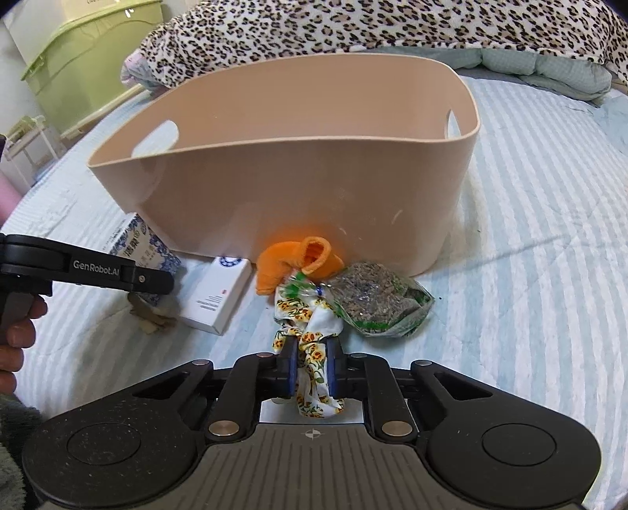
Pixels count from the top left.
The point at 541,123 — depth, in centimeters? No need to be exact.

The point at 541,123 sits about 31 centimeters away.

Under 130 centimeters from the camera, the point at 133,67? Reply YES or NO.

YES

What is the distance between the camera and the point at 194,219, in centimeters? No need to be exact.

19 centimeters.

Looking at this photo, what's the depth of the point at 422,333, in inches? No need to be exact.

7 inches, roughly.

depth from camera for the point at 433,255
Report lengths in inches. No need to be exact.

It's 7 inches away.

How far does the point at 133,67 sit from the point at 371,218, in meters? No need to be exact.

About 1.01 meters.

